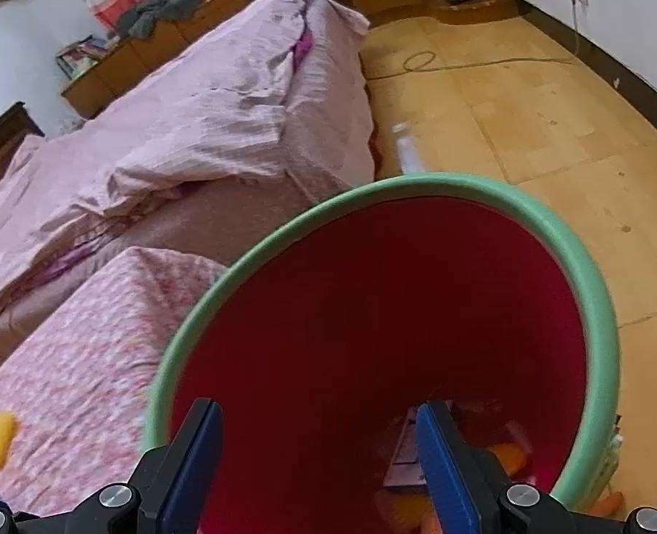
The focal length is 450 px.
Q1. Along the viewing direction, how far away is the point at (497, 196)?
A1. Depth: 21.4 centimeters.

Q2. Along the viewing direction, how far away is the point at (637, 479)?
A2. Depth: 51.1 centimeters.

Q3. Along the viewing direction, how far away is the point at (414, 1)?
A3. Depth: 238.2 centimeters.

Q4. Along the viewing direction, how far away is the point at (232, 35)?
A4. Depth: 149.8 centimeters.

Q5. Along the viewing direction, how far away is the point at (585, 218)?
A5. Depth: 90.4 centimeters.

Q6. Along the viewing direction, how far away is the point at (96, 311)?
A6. Depth: 40.9 centimeters.

